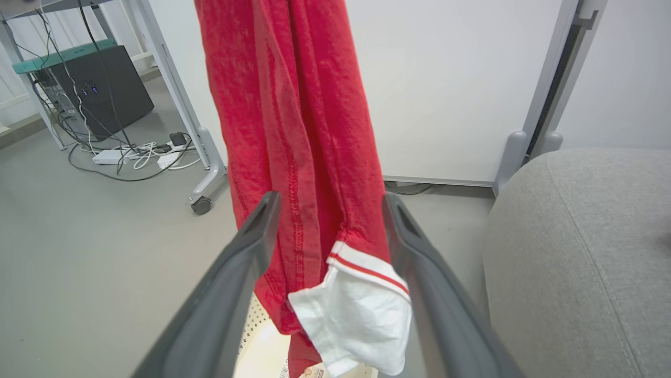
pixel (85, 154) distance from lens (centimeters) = 137.7
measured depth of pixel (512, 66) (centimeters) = 54.2
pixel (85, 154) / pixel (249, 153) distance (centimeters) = 183.0
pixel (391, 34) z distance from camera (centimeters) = 56.4
